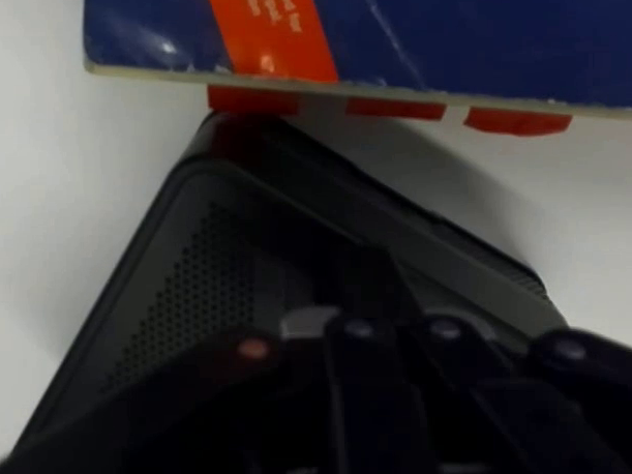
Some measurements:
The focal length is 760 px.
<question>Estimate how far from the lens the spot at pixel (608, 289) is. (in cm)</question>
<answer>roughly 26.8 cm</answer>
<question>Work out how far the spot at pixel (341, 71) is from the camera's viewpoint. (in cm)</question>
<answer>roughly 19.1 cm</answer>
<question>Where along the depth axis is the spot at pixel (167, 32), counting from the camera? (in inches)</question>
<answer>roughly 7.3 in</answer>
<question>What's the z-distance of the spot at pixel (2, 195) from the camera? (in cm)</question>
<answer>roughly 24.5 cm</answer>
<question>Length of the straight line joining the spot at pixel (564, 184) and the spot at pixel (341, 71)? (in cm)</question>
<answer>roughly 10.1 cm</answer>
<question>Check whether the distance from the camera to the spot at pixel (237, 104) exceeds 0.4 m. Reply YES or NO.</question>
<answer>NO</answer>
